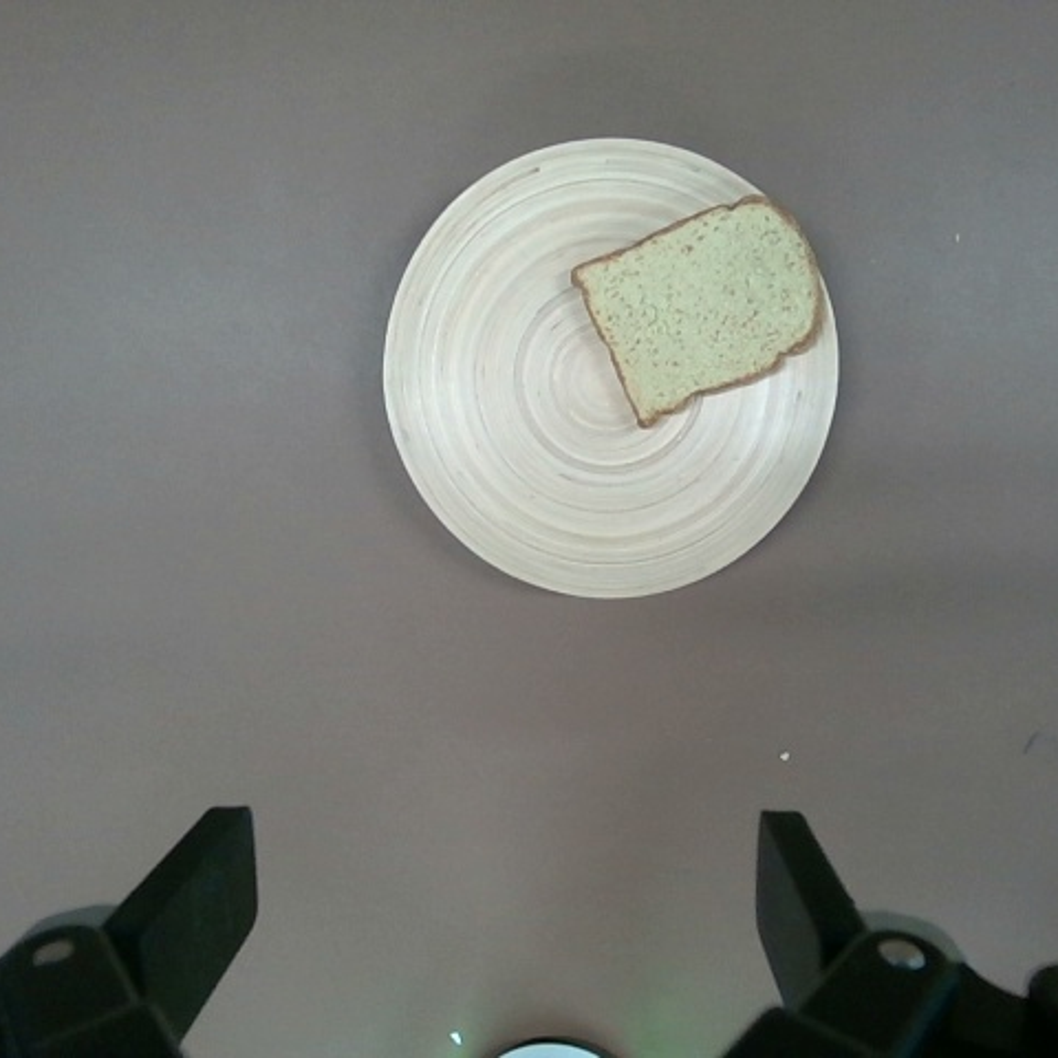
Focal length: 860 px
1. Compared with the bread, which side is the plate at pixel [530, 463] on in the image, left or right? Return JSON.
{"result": "left"}
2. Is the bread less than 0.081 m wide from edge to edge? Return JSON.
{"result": false}
